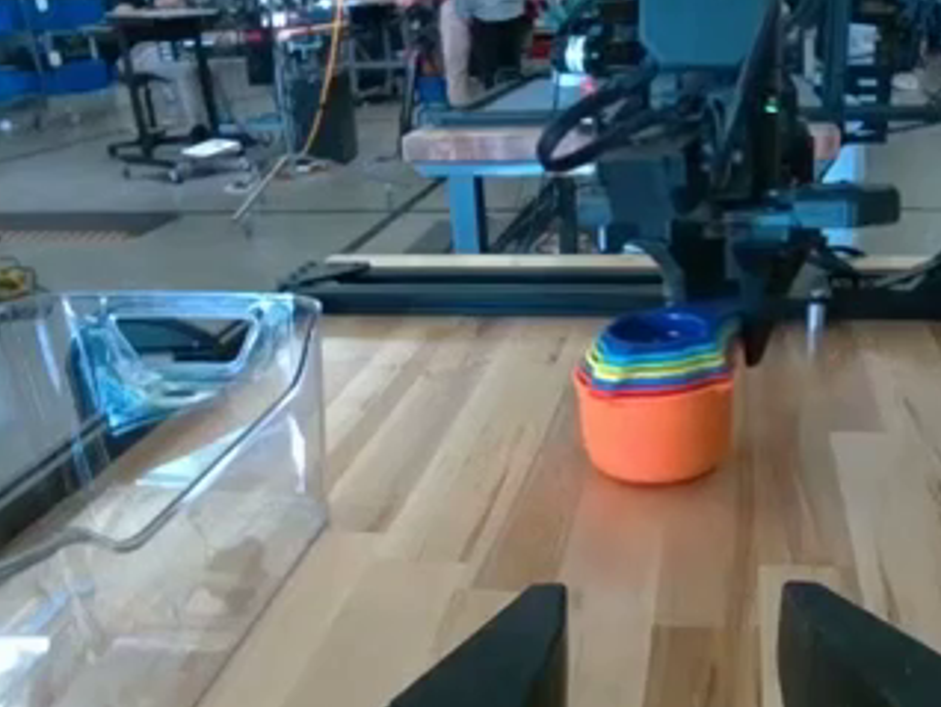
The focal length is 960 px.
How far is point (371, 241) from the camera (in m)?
3.783
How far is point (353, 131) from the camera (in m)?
4.959
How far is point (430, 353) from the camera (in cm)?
69.6
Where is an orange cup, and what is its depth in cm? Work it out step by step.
Location: (655, 439)
Opposite edges: (581, 426), (732, 434)
Size in the image = sqrt((732 - 581)**2 + (434 - 426)**2) = 151 px
Physical size ~ 8.0 cm
Distance from the camera = focal length * physical size / size in the image = 960 * 8.0 / 151 = 50.9 cm
